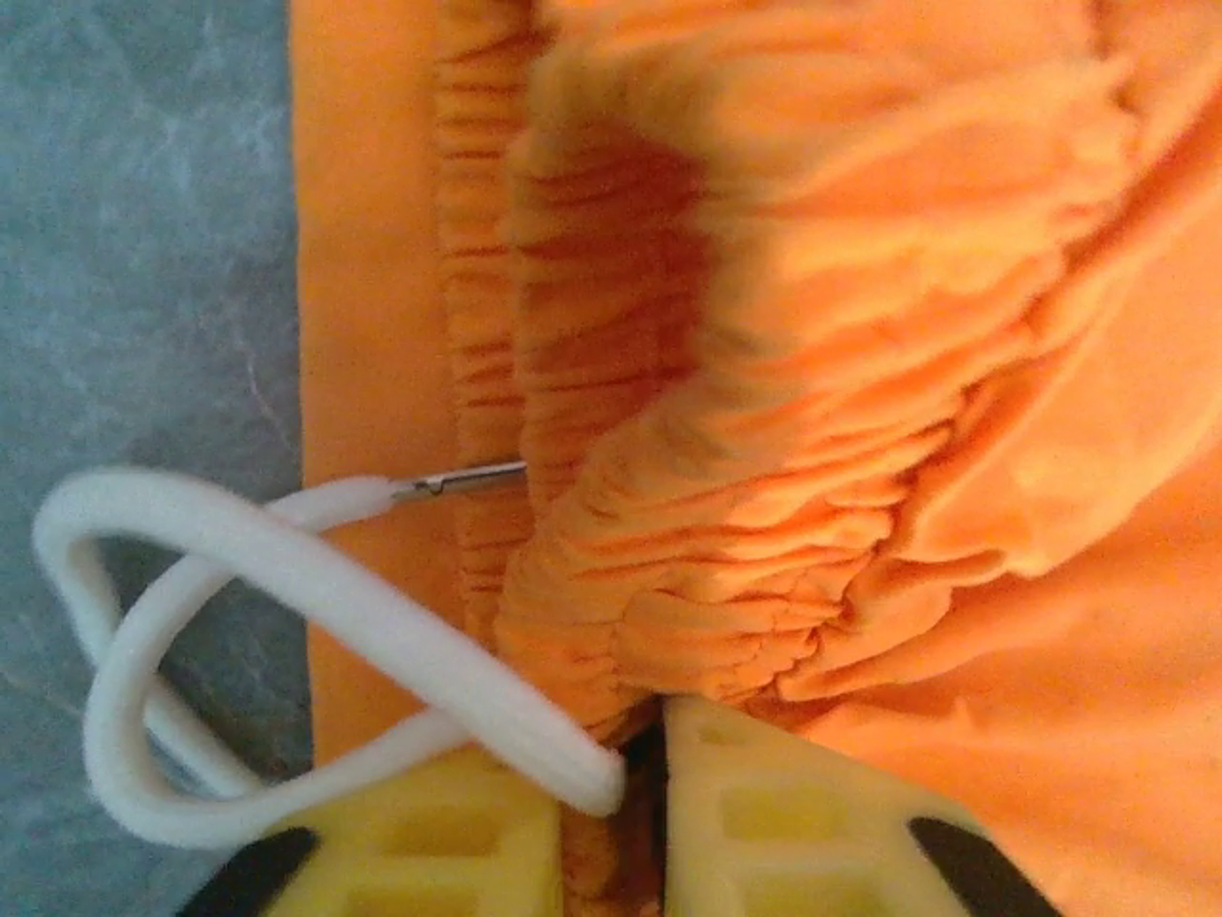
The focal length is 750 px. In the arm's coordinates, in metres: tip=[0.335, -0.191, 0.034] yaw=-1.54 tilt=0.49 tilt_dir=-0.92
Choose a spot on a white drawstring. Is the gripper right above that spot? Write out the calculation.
White drawstring: at (287, 574)
Going straight down, the gripper lands at: (611, 738)
Error right in the picture ~ -0.035 m
Error up in the picture ~ 0.026 m
Picture right, in the arm's axes = (cos(yaw), sin(yaw)) = (cos(-1.54), sin(-1.54)) = (0.031, -1.000)
Picture up, in the arm's axes = (-sin(yaw), cos(yaw)) = (1.000, 0.031)
Move = error right * picture right + error up * picture up = -0.035 * (0.031, -1.000) + 0.026 * (1.000, 0.031) = (0.025, 0.036) m
New position = tip + move = (0.335, -0.191) + (0.025, 0.036) = (0.360, -0.155) m
Length of the move = sqrt(0.025**2 + 0.036**2) = 0.044 m
Lined up (within 0.02 m)? 0.044 >= 0.02, so no
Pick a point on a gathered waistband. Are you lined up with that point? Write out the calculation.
Gathered waistband: at (631, 574)
Going straight down, the gripper lands at: (611, 738)
Error right in the picture ~ 0.000 m
Error up in the picture ~ 0.023 m
Picture right, in the arm's axes = (cos(yaw), sin(yaw)) = (cos(-1.54), sin(-1.54)) = (0.031, -1.000)
Picture up, in the arm's axes = (-sin(yaw), cos(yaw)) = (1.000, 0.031)
Move = error right * picture right + error up * picture up = 0.000 * (0.031, -1.000) + 0.023 * (1.000, 0.031) = (0.023, 0.001) m
New position = tip + move = (0.335, -0.191) + (0.023, 0.001) = (0.358, -0.190) m
Length of the move = sqrt(0.023**2 + 0.001**2) = 0.023 m
Lined up (within 0.02 m)? 0.023 >= 0.02, so no
